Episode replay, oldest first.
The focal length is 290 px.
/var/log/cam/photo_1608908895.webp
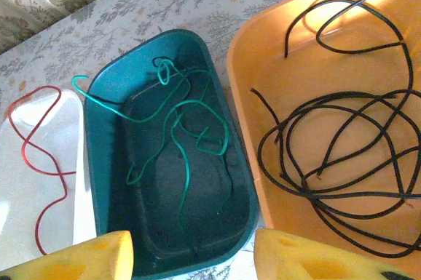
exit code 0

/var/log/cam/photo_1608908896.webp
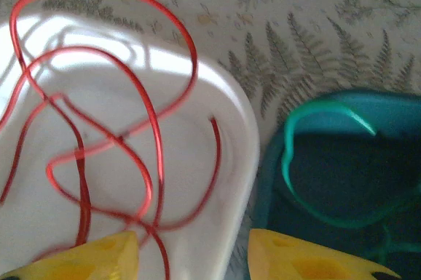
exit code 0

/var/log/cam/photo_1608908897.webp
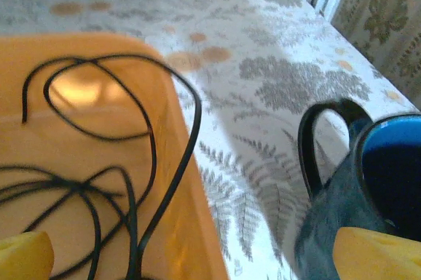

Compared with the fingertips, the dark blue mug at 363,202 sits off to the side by 6.0 centimeters to the right.
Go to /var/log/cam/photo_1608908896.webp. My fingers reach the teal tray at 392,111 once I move 10.4 centimeters to the right, 2.2 centimeters up and 6.7 centimeters forward.
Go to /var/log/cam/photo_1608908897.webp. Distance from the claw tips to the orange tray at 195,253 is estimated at 2.4 centimeters.
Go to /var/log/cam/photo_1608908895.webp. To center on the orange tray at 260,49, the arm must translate right.
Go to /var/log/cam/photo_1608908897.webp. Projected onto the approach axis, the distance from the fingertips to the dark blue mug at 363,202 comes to 1.0 centimeters.
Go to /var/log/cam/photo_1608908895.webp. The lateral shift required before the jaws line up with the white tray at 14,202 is 24.6 centimeters to the left.
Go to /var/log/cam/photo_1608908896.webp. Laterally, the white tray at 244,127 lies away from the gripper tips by 2.6 centimeters to the right.
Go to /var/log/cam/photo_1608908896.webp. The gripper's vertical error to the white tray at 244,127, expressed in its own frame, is 1.8 centimeters up.
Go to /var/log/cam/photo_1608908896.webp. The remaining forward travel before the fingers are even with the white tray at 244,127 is 5.7 centimeters.
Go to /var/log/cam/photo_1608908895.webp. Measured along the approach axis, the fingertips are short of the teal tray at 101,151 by 22.1 centimeters.
